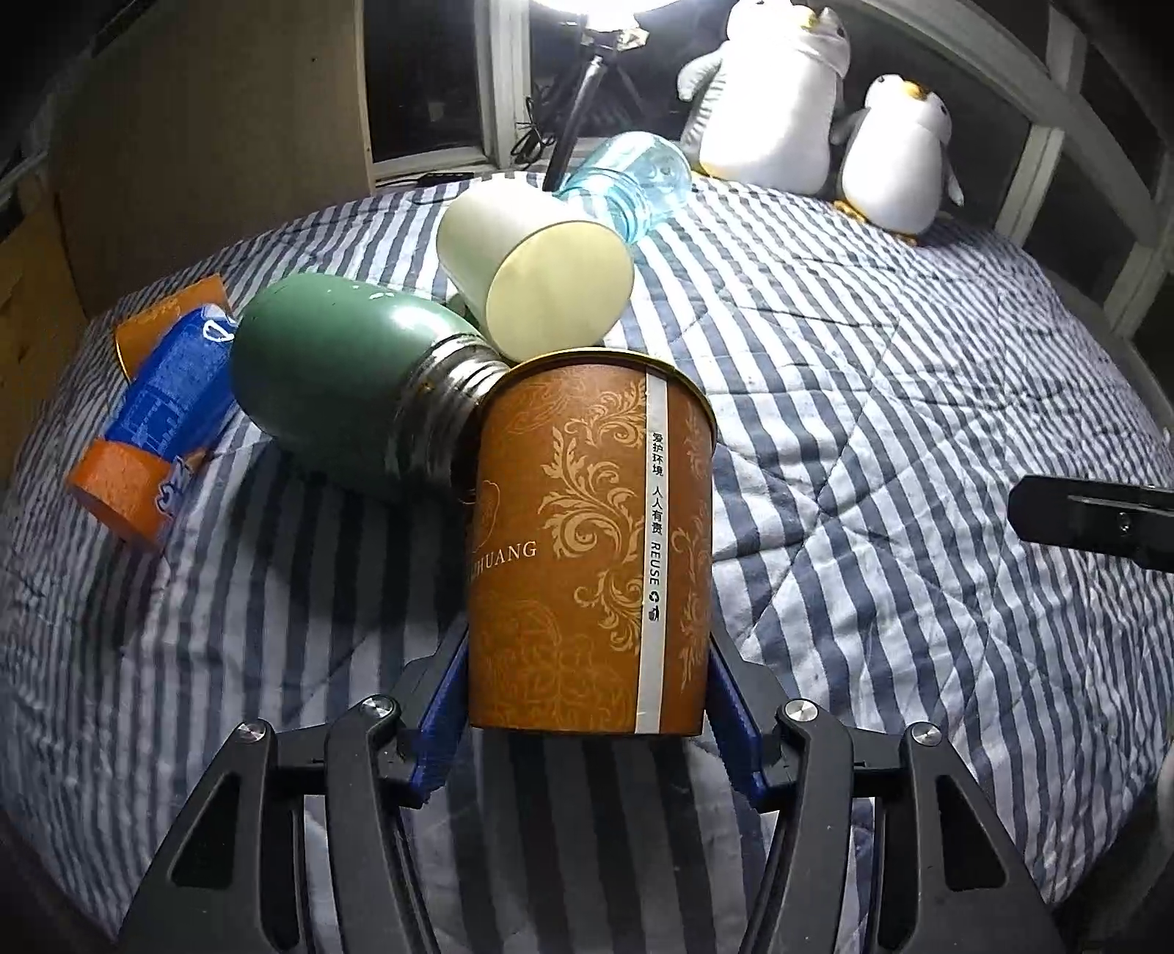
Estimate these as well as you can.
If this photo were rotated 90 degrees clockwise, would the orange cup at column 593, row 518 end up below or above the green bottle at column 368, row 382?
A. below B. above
A
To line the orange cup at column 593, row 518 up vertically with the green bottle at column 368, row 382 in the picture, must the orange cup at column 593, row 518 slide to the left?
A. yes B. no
A
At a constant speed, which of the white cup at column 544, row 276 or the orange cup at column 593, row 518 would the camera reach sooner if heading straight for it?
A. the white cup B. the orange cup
B
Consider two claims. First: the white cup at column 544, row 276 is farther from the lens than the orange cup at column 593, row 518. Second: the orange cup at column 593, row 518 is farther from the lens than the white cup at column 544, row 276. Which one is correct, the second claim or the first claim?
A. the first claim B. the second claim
A
